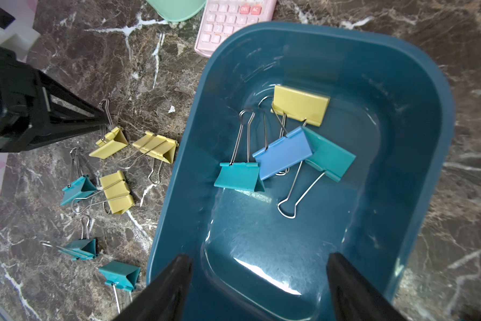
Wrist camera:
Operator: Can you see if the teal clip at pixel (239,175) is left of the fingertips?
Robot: yes
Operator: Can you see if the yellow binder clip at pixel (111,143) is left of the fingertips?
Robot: yes
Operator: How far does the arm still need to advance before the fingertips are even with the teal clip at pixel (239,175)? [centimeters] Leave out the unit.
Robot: 9.0
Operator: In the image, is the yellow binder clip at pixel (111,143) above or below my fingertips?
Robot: above
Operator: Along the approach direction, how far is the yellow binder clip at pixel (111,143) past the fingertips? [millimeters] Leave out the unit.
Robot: 165
